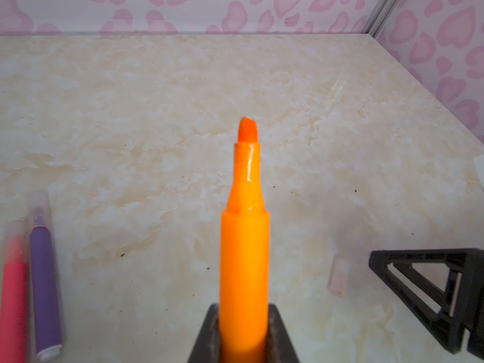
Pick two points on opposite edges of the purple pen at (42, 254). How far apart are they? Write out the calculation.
Real span ≈ 14.6 cm
Opposite edges: (38, 191), (49, 359)
Apparent span = √((49 − 38)² + (359 − 191)²) = 168 px
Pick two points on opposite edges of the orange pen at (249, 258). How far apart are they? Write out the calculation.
Real span ≈ 1.3 cm
Opposite edges: (220, 258), (268, 259)
Apparent span = √((268 − 220)² + (259 − 258)²) = 48 px
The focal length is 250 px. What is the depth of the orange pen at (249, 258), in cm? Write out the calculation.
Distance = focal length × real span ÷ apparent span = 250 × 1.3 ÷ 48 = 6.8 cm
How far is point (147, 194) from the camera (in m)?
0.28
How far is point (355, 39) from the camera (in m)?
0.63
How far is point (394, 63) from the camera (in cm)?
60.5
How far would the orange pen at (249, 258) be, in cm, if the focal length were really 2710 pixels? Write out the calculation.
Distance = focal length × real span ÷ apparent span = 2710 × 1.3 ÷ 48 = 73.4 cm
